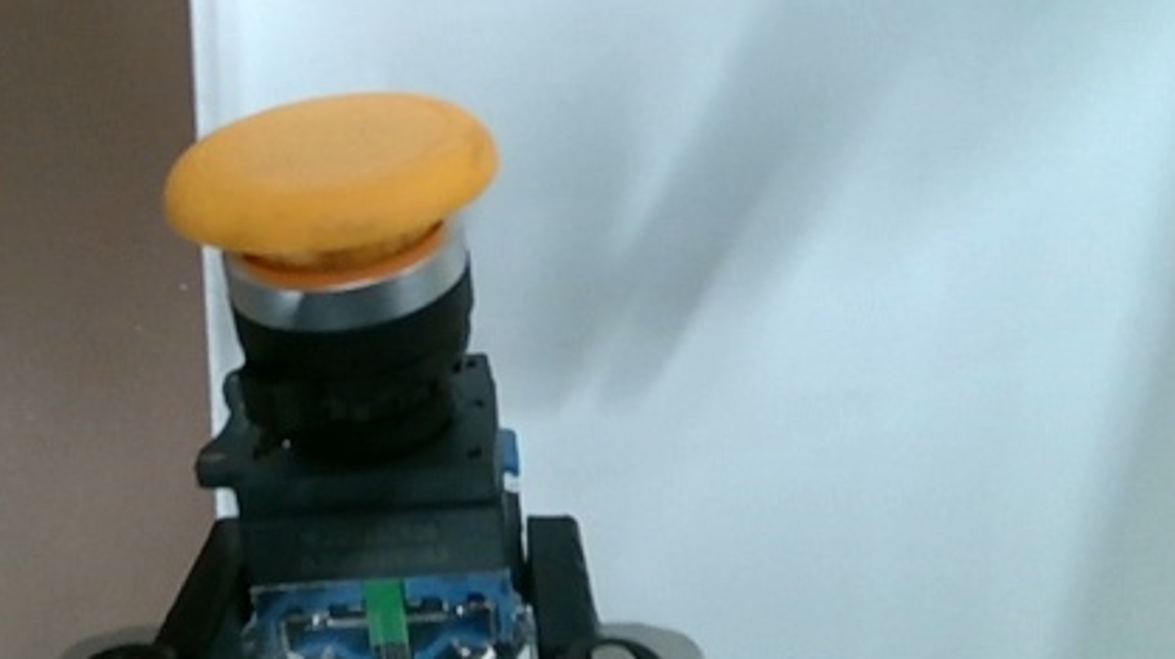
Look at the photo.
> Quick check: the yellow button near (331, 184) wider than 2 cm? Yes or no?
Yes
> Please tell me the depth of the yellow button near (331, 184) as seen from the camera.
That's 4.9 in.
